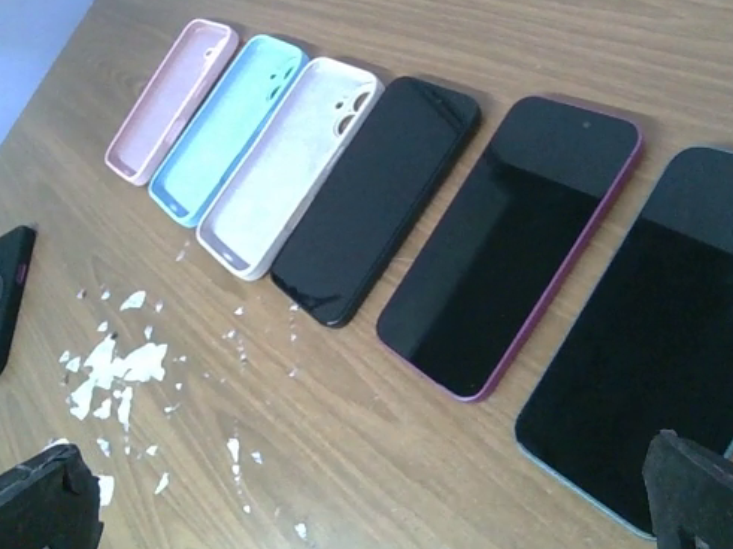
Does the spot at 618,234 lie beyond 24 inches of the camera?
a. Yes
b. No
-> b
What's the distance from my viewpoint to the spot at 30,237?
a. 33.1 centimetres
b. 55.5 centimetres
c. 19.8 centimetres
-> b
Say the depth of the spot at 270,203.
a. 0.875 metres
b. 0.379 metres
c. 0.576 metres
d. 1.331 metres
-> b
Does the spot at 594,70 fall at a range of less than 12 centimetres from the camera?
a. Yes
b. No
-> b
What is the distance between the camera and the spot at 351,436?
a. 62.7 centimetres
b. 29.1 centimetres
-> b
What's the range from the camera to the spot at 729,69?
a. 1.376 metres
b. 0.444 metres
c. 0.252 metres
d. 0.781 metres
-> c
